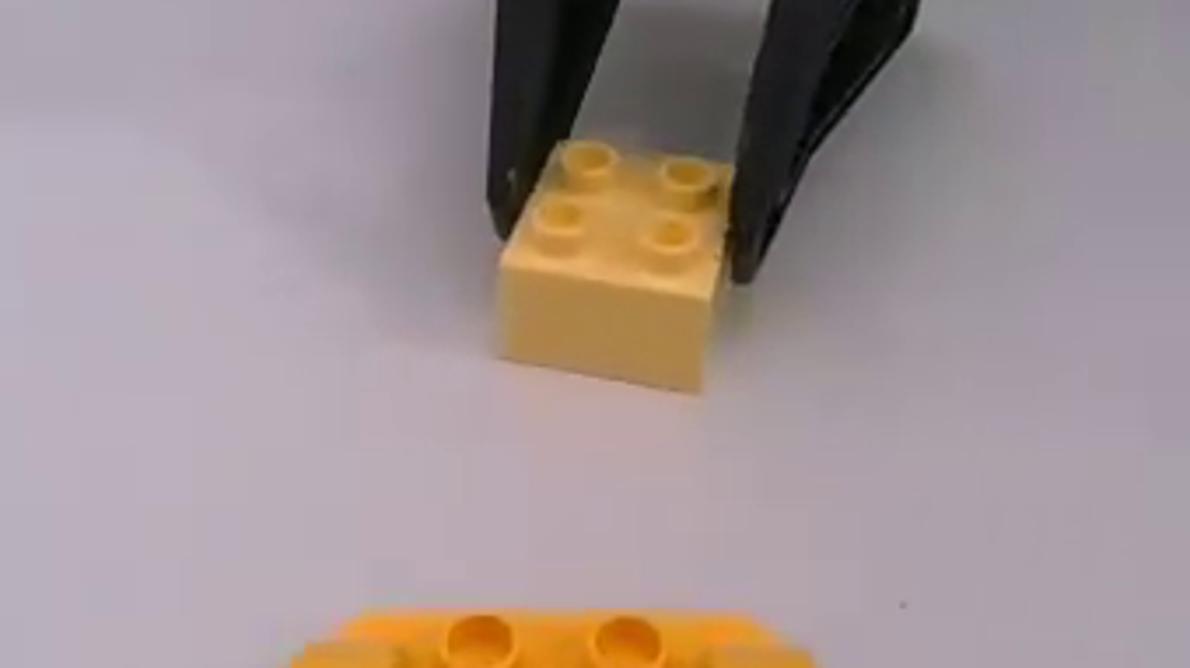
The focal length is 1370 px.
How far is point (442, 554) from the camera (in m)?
0.189
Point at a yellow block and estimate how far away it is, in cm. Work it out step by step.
Location: (610, 271)
Edges: (594, 372), (630, 158)
Size in the image = sqrt((630 - 594)^2 + (372 - 158)^2) = 217 px
True size ≈ 3.5 cm
Depth = focal length * true size / size in the image = 1370 * 3.5 / 217 = 22.1 cm
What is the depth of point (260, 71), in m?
0.275
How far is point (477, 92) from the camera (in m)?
0.273
